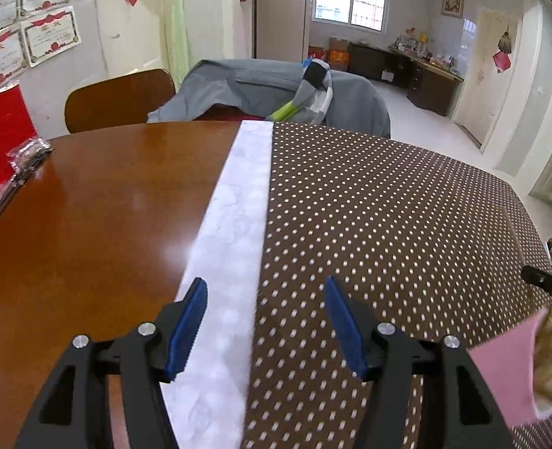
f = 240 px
1. Which is nearer to the camera, would you say: the chair located at (119, 99) or the spot at pixel (237, 25)?
chair located at (119, 99)
2. What's the distance from my viewpoint to the grey jacket located at (263, 89)? I need it in meters.
0.439
3. Where along the depth axis is the spot at pixel (283, 30), counting from the camera? I need it in meters.
2.343
4. What is the direct line distance between the chair located at (119, 99) and the grey jacket located at (263, 89)? I need it in meters.
0.411
5. Out of the spot at pixel (460, 223) and the spot at pixel (234, 284), which one is the farther away?
spot at pixel (460, 223)
